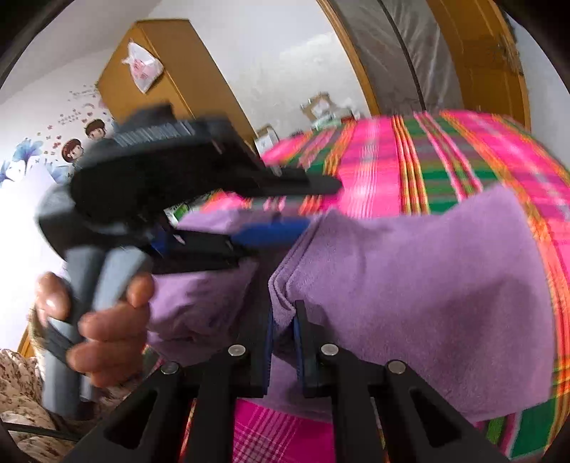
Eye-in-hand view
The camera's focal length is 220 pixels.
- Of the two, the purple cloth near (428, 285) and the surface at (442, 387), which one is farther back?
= purple cloth near (428, 285)
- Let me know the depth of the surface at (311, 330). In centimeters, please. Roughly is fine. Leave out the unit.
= 10
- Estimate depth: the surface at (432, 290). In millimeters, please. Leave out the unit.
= 110
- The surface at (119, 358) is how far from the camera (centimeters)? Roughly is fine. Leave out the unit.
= 7
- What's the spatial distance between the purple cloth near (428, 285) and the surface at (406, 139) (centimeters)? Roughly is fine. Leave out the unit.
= 33
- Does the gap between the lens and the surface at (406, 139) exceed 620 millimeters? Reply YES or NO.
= NO
